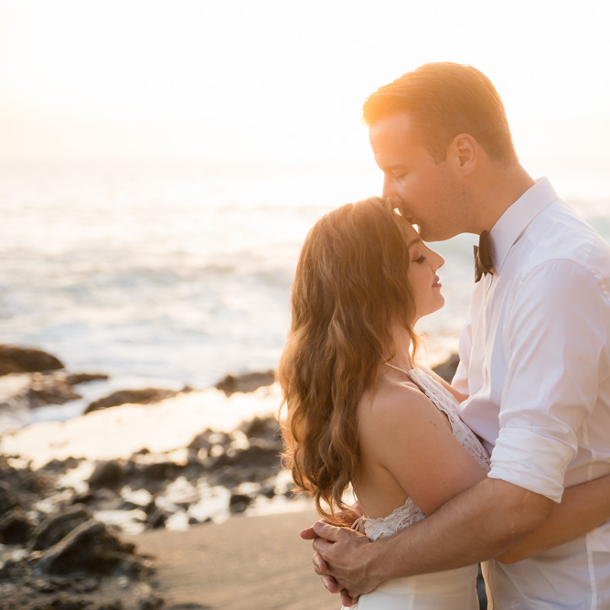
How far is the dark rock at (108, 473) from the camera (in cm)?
692.2
